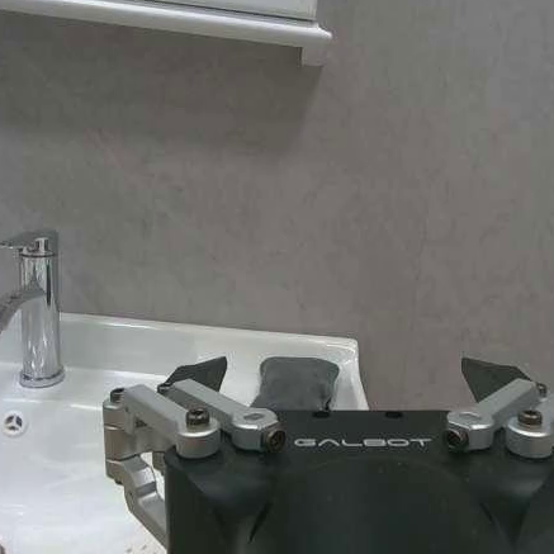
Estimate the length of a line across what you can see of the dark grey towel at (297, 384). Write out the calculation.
True size ≈ 8.6 cm
Edges: (261, 384), (334, 384)
Size in pixels = 334 - 261 = 73 px
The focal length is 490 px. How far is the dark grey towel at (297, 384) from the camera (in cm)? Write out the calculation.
Depth = focal length · true size / size in pixels = 490 · 8.6 / 73 = 57.7 cm
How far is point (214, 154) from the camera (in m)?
0.64
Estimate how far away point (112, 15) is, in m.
0.51
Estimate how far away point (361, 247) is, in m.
0.67
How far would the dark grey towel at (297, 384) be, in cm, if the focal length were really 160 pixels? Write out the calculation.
Depth = focal length · true size / size in pixels = 160 · 8.6 / 73 = 18.8 cm
